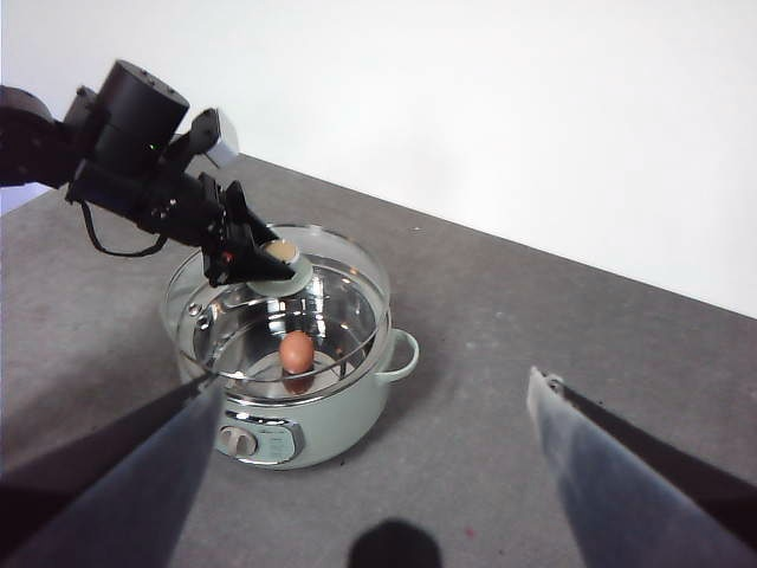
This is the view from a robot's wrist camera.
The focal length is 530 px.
Query: Tell me whether the jaws would still fall short of the pot at x=291, y=410 once pushed 0.13 metres along their axis. Write 1 for yes and 0 for no.
Result: 1
Query: How far must the end effector travel sideways and vertically to aim directly at the pot at x=291, y=410?
Result: Left by 0.093 metres, down by 0.231 metres.
